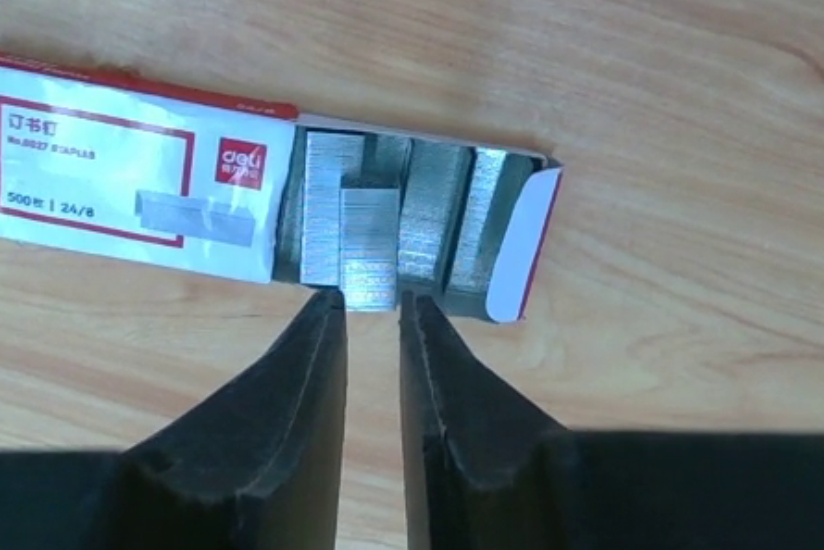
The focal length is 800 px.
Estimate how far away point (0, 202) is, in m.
0.173
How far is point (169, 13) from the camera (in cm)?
16.7
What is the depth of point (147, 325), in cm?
19.6
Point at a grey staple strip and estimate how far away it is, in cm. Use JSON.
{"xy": [371, 204], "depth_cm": 17.2}
